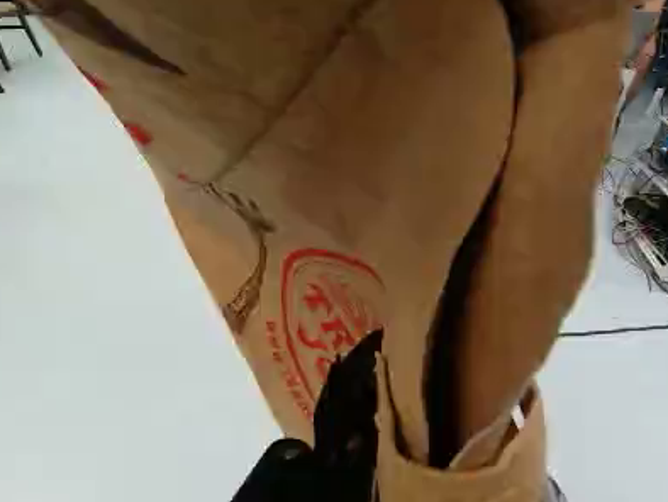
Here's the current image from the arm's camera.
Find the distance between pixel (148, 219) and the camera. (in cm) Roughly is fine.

197 cm

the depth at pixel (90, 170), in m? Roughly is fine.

2.42 m

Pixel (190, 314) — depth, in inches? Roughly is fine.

57 in

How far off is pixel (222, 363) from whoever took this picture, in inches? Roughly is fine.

50 in

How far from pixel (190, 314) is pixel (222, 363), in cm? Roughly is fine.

27 cm

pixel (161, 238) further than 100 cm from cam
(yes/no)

yes

